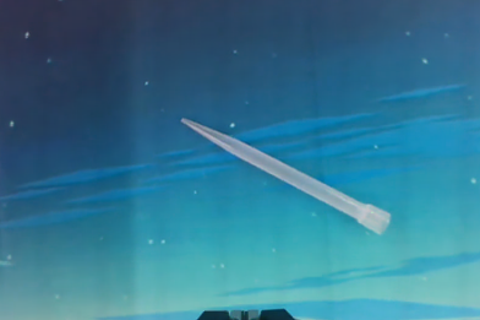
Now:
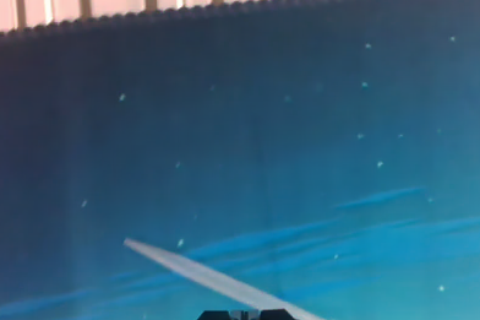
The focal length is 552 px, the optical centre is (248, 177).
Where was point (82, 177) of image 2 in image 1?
[145, 58]
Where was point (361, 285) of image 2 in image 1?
[398, 174]
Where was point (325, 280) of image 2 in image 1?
[364, 167]
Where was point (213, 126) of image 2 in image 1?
[269, 17]
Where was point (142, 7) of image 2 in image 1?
out of view
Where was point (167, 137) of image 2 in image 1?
[225, 25]
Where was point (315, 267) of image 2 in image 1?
[355, 155]
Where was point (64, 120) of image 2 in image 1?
[131, 4]
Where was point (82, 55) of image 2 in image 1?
out of view
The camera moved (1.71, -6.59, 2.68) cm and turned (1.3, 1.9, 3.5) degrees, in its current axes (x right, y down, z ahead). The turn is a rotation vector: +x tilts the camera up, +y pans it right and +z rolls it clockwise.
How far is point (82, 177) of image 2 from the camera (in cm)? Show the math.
In image 1: (145, 58)
Lens distortion: small
With the camera's turn undone = (145, 58) rotated by (-1.3, -1.9, -3.5) degrees = (120, 77)
Disparity in y = 77 - 177 = -100 px
Pixels from centre = 77 - 177 = -100 px
Depth = (focal length · move down - pixels from centre · move ahead) / disparity = (552 · (-6.59) - (-100) · 2.68) / (-100) = (-3637.68 - (-268)) / (-100) = -3369.68 / (-100) = 33.7 cm
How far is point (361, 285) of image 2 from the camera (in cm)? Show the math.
In image 1: (398, 174)
Lens distortion: small
With the camera's turn undone = (398, 174) rotated by (-1.3, -1.9, -3.5) degrees = (378, 178)
Disparity in y = 178 - 285 = -107 px
Pixels from centre = 178 - 177 = 1 px
Depth = (focal length · move down - pixels from centre · move ahead) / disparity = (552 · (-6.59) - 1 · 2.68) / (-107) = (-3637.68 - 2.68) / (-107) = -3640.36 / (-107) = 34.0 cm
